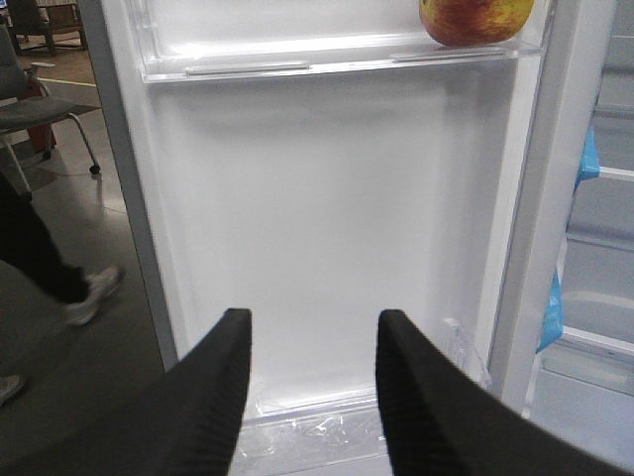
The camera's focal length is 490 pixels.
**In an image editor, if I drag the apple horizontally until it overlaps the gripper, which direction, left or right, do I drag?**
left

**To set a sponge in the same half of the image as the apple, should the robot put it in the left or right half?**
right

